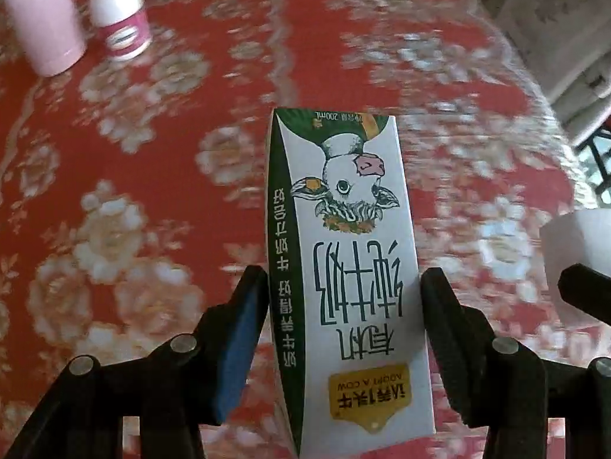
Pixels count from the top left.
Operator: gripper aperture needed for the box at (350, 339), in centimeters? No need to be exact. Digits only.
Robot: 5
